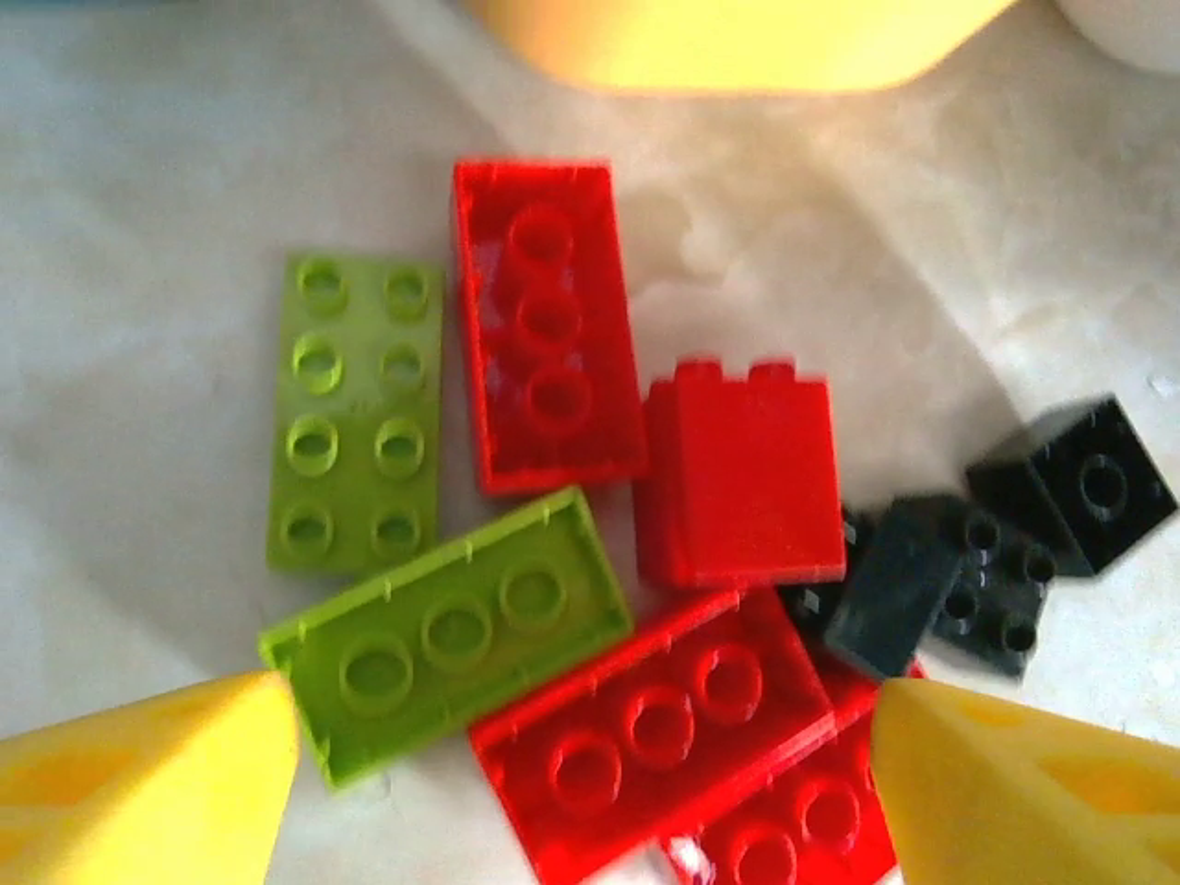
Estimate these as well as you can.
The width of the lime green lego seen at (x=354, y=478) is 3.0 centimeters.
